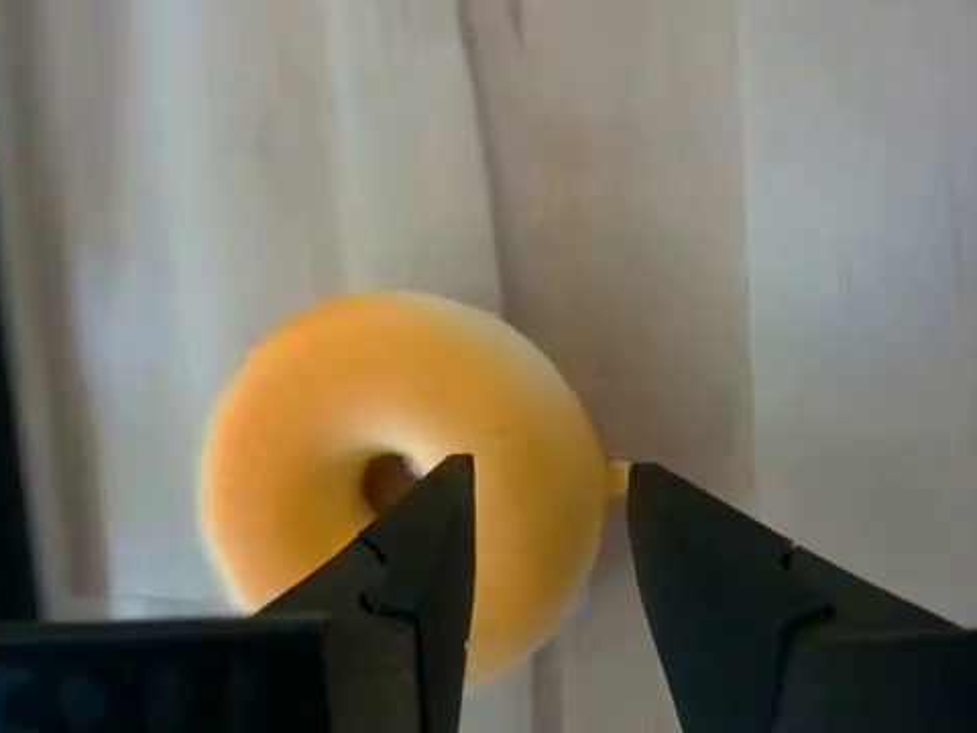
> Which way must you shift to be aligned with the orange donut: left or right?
Left, I think.
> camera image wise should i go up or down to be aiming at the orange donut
Go up to aim at the orange donut.
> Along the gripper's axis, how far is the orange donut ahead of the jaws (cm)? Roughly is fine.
2 cm along the approach axis.
